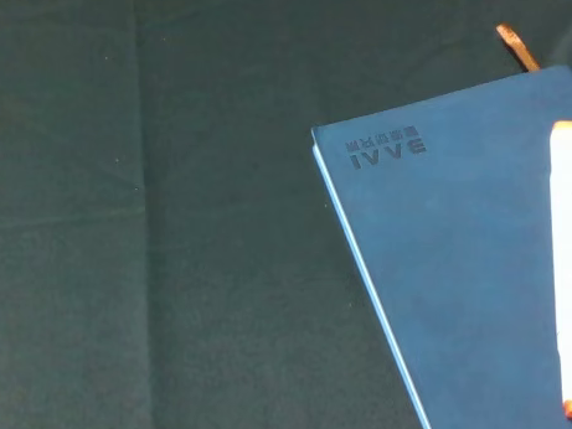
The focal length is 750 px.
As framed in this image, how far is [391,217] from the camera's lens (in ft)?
1.334

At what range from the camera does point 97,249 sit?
423 mm

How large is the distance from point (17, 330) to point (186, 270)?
93mm

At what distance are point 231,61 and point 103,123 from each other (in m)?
0.094

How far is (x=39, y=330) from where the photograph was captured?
0.395 metres

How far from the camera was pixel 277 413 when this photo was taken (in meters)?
0.361

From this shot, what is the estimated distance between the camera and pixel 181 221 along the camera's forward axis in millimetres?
431

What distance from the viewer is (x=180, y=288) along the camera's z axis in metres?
0.405

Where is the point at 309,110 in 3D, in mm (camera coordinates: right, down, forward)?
(15, -65, 472)

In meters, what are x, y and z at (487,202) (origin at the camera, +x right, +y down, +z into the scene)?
(0.107, -0.006, 0.409)

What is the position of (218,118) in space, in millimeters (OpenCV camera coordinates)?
(-42, -61, 474)

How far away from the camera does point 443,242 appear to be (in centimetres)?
39.7

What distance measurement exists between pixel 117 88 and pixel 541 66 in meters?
0.270

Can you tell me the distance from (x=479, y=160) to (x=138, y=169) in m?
0.199

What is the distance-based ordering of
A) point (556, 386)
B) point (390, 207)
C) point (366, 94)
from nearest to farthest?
point (556, 386) → point (390, 207) → point (366, 94)

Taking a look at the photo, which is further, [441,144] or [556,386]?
[441,144]

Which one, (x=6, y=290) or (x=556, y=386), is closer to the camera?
(x=556, y=386)

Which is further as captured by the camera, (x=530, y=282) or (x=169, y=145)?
(x=169, y=145)

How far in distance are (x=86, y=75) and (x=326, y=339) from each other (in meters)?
0.250

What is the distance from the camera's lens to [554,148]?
0.423 metres

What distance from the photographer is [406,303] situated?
380 mm

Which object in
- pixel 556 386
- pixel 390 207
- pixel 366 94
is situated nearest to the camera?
pixel 556 386

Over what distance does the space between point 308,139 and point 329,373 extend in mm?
153
